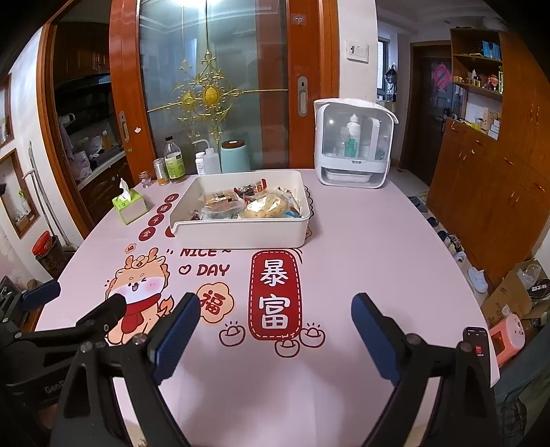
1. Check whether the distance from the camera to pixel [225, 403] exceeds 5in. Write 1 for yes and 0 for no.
1
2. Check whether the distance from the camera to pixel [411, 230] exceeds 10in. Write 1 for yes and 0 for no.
1
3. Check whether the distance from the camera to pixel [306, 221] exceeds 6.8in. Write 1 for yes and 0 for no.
1
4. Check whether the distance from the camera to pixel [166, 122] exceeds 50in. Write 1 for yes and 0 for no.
0
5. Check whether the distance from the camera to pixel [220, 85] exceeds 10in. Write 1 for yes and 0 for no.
1
